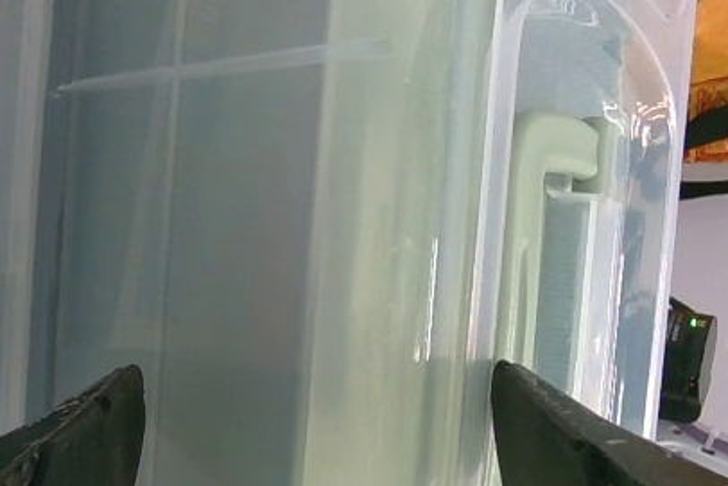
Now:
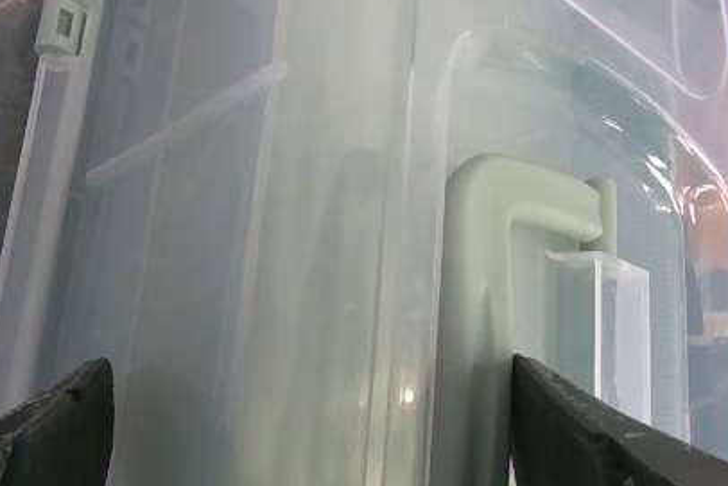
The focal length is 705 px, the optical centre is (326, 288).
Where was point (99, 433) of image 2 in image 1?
on the gripper
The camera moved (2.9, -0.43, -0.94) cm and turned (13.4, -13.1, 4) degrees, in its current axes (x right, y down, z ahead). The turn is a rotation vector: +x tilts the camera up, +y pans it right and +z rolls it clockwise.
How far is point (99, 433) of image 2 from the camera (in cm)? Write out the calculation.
In image 1: it moves with the camera, so can't triangulate
Depth ≈ 13.3 cm
